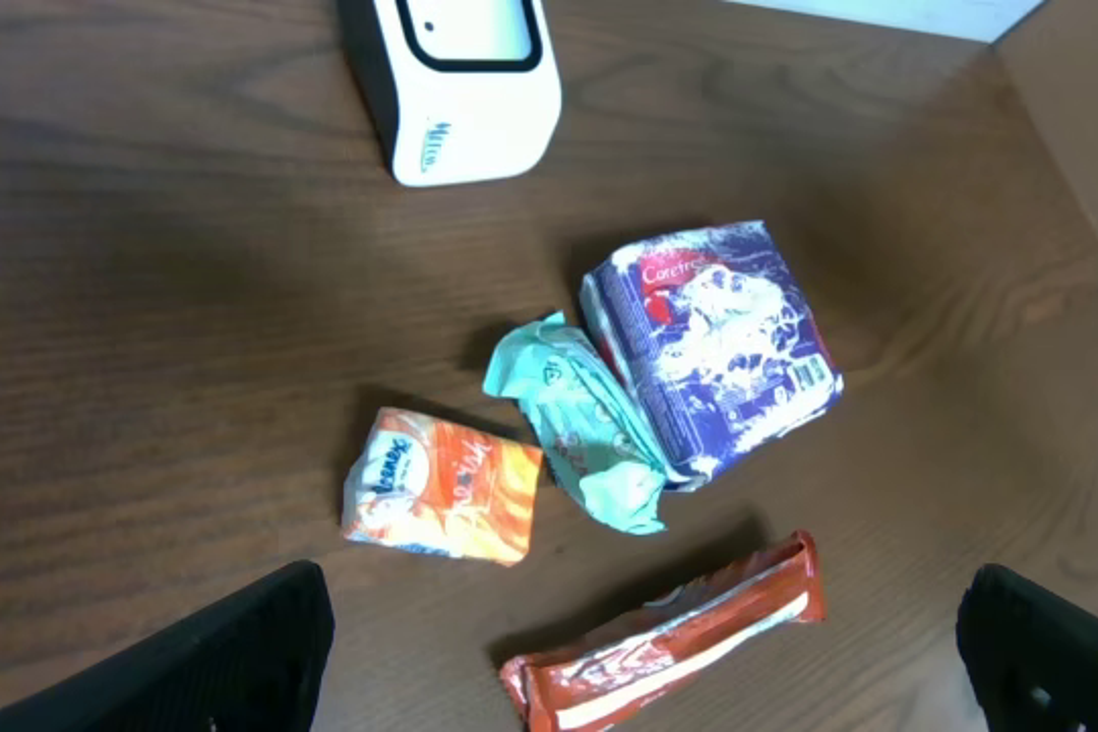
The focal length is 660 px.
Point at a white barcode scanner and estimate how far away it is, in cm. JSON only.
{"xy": [454, 57], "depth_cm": 30.9}
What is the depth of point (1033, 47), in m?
0.807
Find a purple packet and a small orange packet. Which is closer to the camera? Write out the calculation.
Purple packet: pixel (698, 314), depth ≈ 33.2 cm
Small orange packet: pixel (440, 489), depth ≈ 26.8 cm
Compare the depths: 26.8 < 33.2
Answer: small orange packet
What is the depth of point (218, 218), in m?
0.293
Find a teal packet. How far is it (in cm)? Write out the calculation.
Position in the image: (547, 373)
Endpoints: (511, 334), (655, 510)
Size in pixels = sqrt((655 - 511)^2 + (510 - 334)^2) = 227 px
Physical size ≈ 10.5 cm
Depth = focal length * physical size / size in pixels = 660 * 10.5 / 227 = 30.5 cm
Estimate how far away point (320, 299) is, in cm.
30.4
